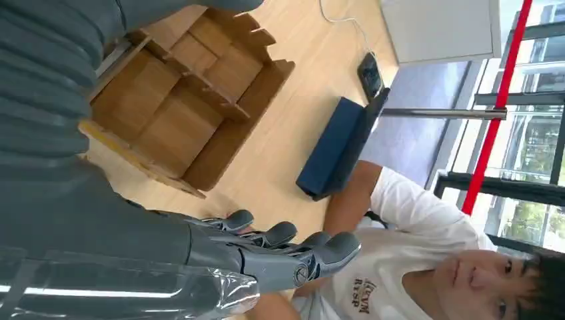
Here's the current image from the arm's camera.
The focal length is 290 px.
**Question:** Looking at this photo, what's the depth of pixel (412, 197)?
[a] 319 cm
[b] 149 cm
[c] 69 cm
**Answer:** [c]

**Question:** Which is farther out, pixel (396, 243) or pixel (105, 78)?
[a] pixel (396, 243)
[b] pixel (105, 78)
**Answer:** [a]

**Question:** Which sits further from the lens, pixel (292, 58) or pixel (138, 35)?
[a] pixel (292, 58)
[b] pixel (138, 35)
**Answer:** [a]

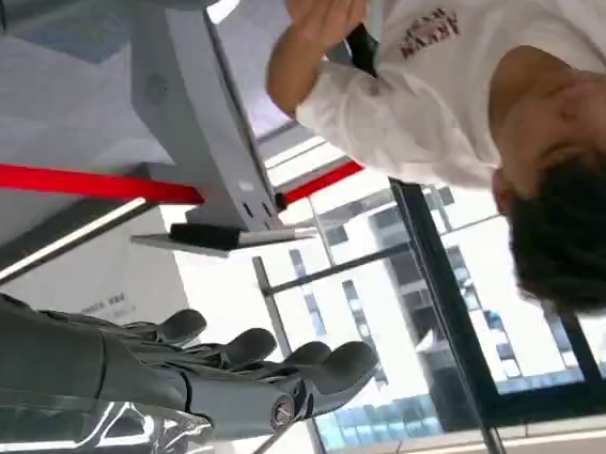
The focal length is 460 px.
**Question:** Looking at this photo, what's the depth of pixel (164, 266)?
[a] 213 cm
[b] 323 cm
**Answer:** [b]

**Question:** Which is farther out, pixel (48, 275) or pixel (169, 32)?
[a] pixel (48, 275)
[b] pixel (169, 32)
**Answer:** [a]

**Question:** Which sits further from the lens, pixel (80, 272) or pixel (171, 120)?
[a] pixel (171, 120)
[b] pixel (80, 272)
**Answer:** [b]

